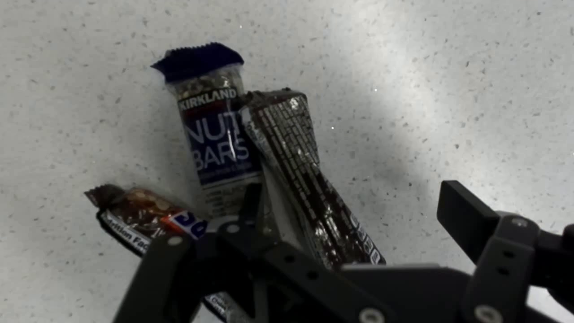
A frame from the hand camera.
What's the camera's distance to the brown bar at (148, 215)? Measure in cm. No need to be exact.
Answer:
approximately 17 cm
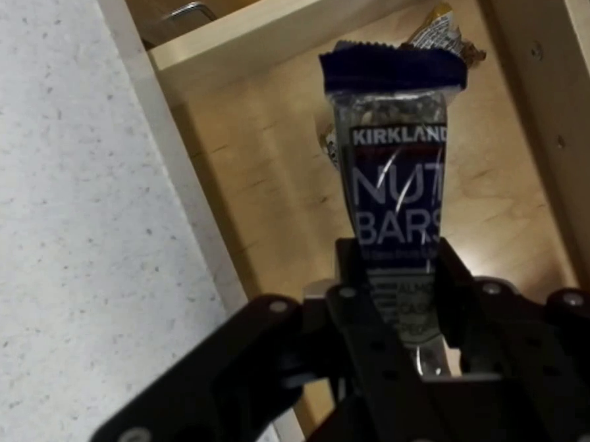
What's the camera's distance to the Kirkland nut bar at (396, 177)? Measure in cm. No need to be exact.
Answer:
approximately 14 cm
